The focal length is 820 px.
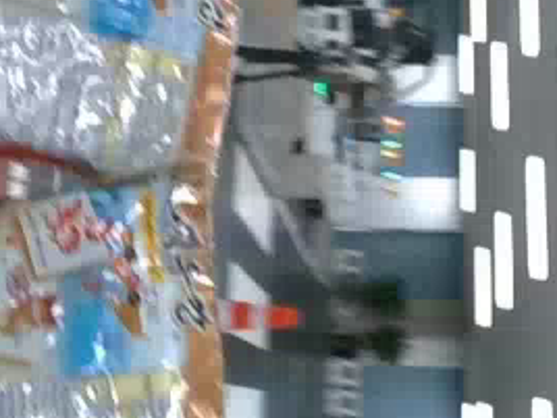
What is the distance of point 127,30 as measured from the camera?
0.363 meters

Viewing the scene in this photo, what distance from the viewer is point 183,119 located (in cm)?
37.6

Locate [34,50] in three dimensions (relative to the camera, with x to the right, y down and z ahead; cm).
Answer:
(-10.4, -6.8, 34.7)

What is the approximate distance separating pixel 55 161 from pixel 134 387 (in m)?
0.109

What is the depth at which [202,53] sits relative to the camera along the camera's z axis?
380mm

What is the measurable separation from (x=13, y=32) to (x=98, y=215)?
0.086 metres

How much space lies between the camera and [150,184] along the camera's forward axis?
362mm

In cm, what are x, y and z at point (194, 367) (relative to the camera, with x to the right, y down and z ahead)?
(-3.6, 6.7, 34.6)

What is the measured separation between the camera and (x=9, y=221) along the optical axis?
13.10 inches

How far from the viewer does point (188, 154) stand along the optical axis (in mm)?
379

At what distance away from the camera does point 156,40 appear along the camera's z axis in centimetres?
36.9

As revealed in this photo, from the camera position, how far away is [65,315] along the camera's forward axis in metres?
0.325

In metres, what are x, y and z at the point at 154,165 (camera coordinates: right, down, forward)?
(-0.057, -0.020, 0.374)

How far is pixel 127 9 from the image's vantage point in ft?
1.190
